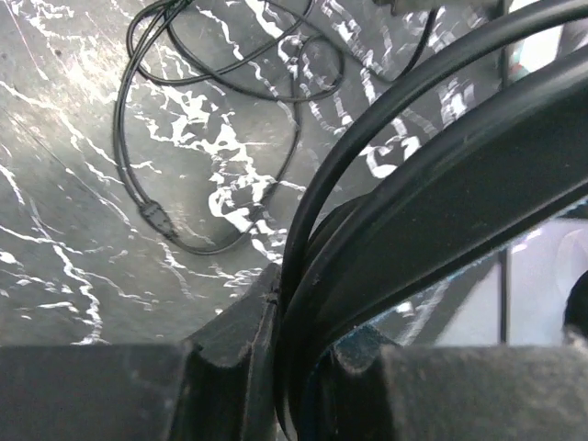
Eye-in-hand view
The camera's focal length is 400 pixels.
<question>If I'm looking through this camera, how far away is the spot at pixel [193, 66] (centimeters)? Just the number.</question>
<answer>30.5</answer>
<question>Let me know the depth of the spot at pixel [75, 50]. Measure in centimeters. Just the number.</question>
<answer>26.6</answer>
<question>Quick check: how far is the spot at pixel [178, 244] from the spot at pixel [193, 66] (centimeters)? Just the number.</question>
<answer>13.9</answer>
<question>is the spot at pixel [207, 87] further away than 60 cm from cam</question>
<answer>no</answer>
